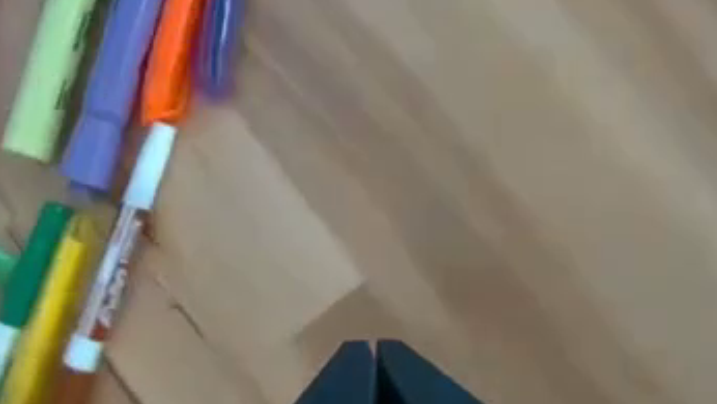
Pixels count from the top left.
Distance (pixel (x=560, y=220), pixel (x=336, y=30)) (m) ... 0.10
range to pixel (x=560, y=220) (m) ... 0.21
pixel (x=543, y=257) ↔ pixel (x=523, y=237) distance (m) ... 0.01
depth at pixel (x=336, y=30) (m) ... 0.23
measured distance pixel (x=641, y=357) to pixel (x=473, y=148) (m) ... 0.08
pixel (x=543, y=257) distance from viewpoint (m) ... 0.21
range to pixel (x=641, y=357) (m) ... 0.20
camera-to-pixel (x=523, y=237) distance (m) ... 0.21
